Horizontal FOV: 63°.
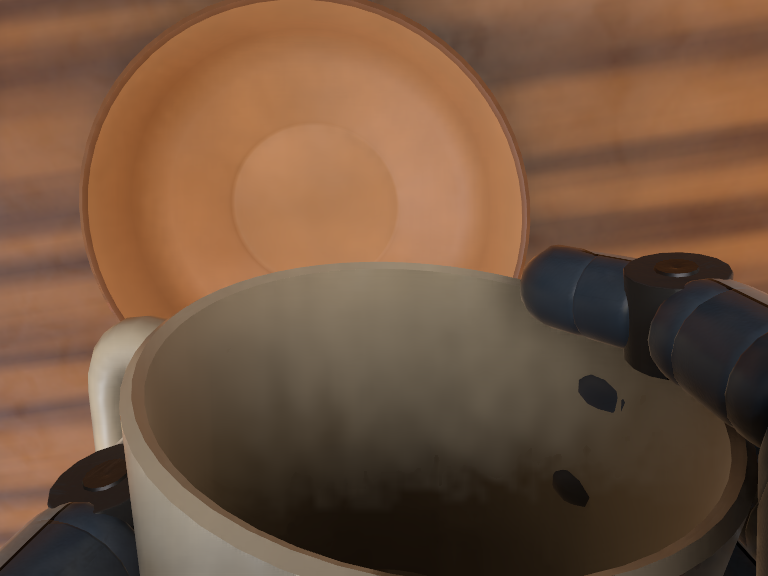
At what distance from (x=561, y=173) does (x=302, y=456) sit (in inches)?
9.32

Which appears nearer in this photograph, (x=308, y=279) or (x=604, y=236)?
(x=308, y=279)

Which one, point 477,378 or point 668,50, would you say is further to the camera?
point 668,50

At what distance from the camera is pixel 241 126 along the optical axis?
0.30 metres

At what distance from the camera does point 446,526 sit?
0.16m

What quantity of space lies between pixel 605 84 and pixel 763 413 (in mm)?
271

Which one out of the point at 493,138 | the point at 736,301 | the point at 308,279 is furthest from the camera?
the point at 493,138

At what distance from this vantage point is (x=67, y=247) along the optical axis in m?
0.34

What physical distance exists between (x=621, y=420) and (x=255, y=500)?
7.9 centimetres

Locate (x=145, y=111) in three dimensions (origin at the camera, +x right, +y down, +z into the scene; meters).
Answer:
(-0.106, -0.078, 0.278)

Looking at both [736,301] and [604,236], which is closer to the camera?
[736,301]

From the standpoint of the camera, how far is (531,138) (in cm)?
32.1

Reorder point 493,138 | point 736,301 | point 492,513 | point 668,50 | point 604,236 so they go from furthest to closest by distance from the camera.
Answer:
point 604,236 → point 668,50 → point 493,138 → point 492,513 → point 736,301

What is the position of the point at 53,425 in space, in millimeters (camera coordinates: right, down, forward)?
(-200, 83, 379)

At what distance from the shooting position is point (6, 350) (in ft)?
1.18

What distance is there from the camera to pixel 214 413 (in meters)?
0.12

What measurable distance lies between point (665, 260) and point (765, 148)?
27.8 centimetres

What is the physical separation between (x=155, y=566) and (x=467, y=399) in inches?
3.33

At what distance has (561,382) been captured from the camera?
131mm

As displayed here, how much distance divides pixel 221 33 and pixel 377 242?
0.415 ft

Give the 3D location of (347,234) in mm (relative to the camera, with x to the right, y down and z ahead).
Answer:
(-19, -28, 331)

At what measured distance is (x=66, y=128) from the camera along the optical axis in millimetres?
314

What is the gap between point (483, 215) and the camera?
30.8 cm
